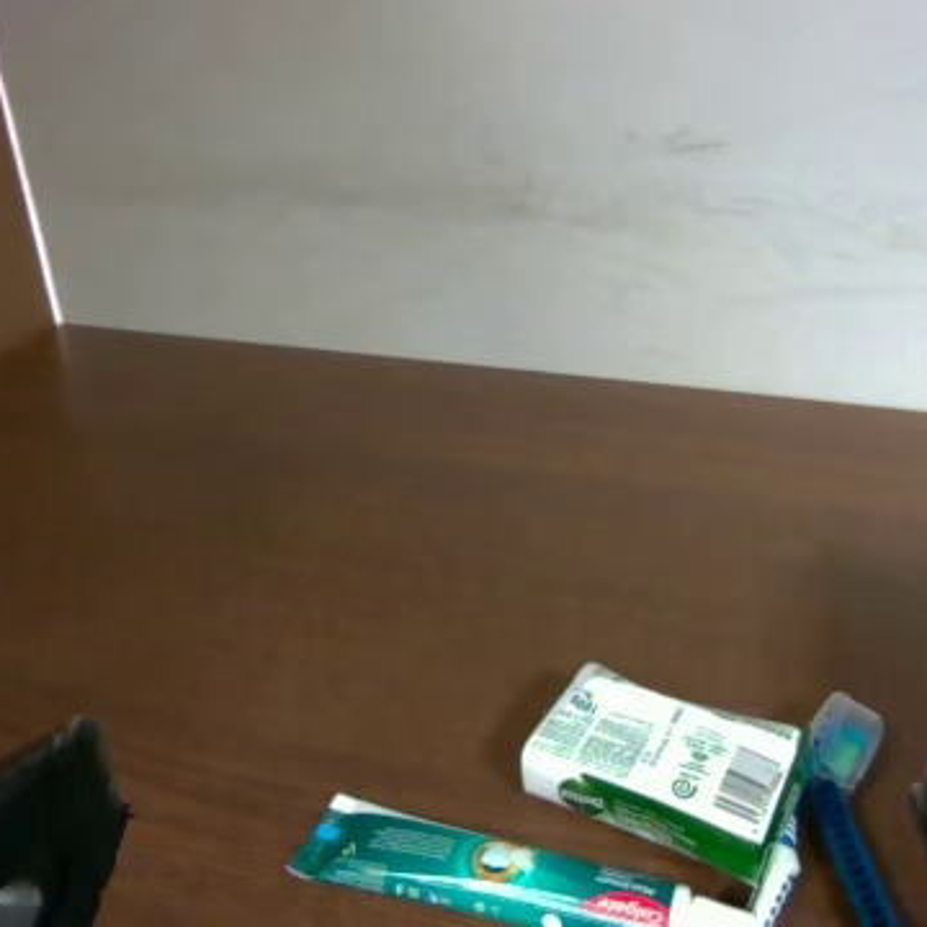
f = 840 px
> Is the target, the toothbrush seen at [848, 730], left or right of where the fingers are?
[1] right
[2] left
1
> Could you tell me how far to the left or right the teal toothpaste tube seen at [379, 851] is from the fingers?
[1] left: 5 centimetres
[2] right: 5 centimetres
1
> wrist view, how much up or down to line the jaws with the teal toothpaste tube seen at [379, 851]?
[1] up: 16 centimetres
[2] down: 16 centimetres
2
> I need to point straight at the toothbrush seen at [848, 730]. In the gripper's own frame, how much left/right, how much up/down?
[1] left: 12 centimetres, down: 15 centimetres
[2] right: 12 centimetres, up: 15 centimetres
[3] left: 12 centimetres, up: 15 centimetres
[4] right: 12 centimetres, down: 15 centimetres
4
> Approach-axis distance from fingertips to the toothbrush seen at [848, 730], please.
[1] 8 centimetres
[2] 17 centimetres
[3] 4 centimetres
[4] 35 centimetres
2
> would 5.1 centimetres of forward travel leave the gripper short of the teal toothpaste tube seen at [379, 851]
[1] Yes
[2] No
1
